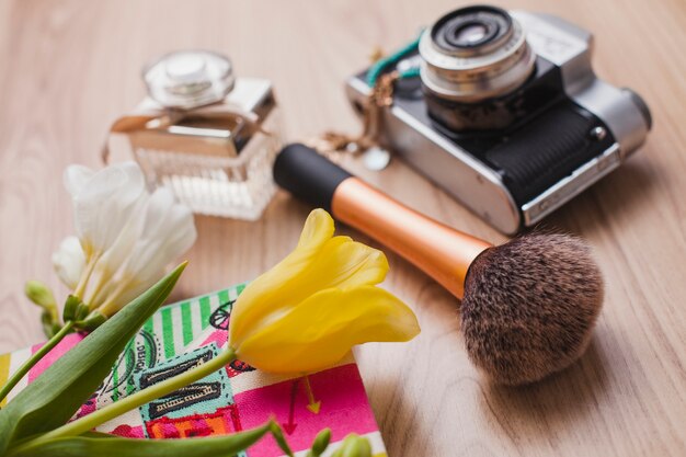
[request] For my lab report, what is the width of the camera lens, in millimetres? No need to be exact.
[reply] Looks like 49 millimeters.
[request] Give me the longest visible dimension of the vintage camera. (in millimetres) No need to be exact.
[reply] Estimated 138 millimeters.
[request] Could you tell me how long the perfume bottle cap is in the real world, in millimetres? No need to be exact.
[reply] It measures roughly 42 millimeters.
